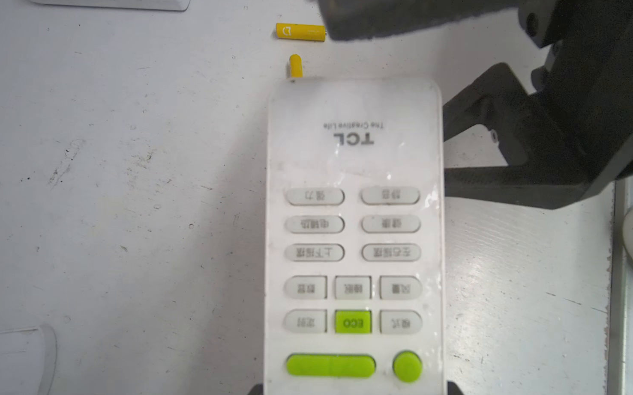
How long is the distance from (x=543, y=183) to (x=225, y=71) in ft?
0.823

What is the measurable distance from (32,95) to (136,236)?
0.154 m

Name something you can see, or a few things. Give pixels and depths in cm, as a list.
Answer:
- loose white cover (16, 370): 18.9 cm
- white remote control (355, 244): 8.8 cm

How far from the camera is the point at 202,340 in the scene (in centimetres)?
18.8

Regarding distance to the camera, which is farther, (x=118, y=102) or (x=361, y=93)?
(x=118, y=102)

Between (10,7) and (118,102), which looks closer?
(118,102)

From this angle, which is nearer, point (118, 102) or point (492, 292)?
point (492, 292)

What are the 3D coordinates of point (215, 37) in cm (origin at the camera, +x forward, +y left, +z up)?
(28.7, 8.7, 13.1)

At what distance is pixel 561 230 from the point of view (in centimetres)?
20.1

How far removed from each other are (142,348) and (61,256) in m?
0.088

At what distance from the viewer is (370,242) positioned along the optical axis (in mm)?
87

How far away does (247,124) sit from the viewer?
0.250 meters

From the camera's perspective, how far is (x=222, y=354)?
184 mm

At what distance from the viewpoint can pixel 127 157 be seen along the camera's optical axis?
0.803ft

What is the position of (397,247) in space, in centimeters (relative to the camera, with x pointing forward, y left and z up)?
(8.6, -2.6, -1.5)

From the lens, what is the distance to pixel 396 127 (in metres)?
0.093

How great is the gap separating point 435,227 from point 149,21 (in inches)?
12.60

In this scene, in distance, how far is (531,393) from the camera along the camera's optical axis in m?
0.162
